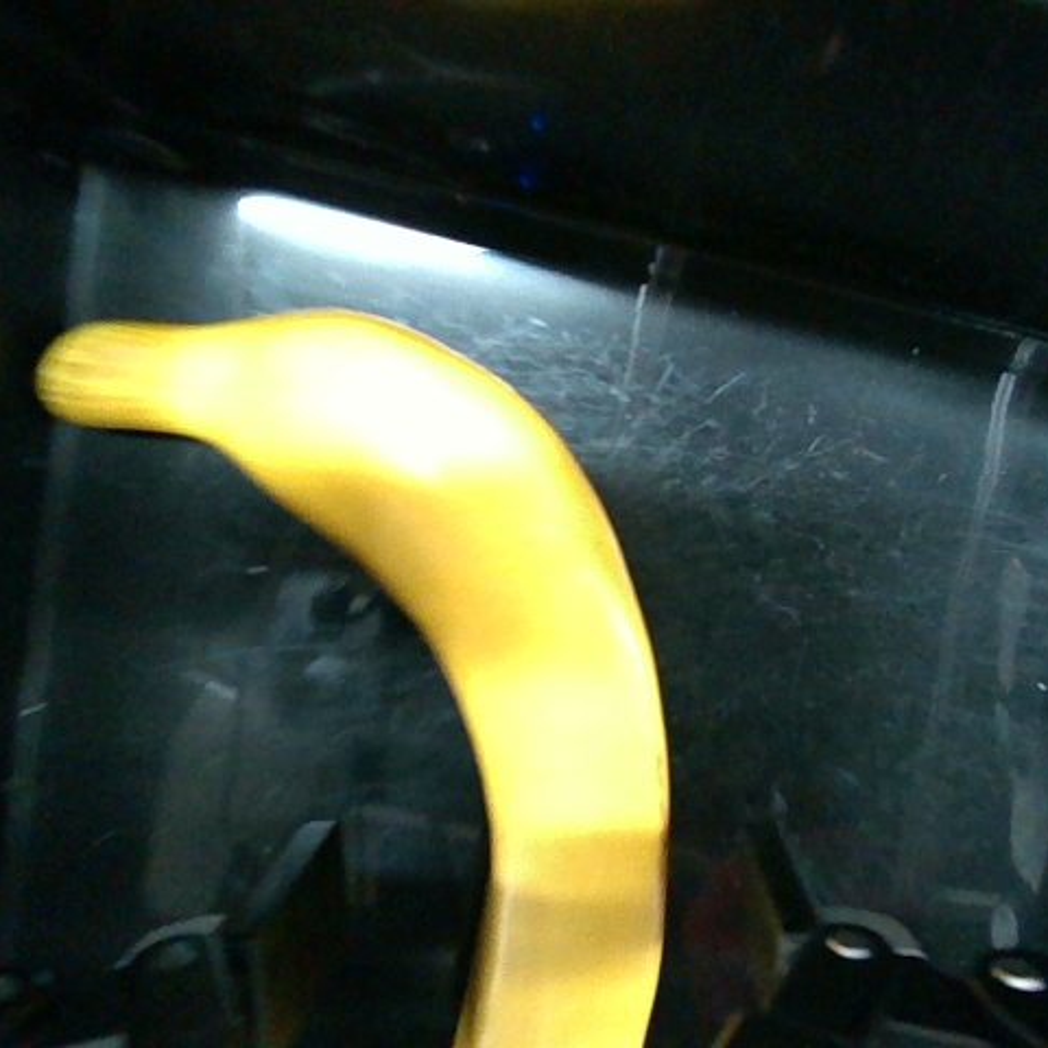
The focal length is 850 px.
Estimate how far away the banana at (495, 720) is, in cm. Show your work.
Real span ≈ 13.6 cm
Edges: (239, 322), (656, 970)
Apparent span = √((656 − 239)² + (970 − 322)²) = 771 px
Depth = focal length × real span / apparent span = 850 × 13.6 / 771 = 15.0 cm
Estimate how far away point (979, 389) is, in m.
0.174
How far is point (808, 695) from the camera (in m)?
0.183
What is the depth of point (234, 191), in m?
0.149
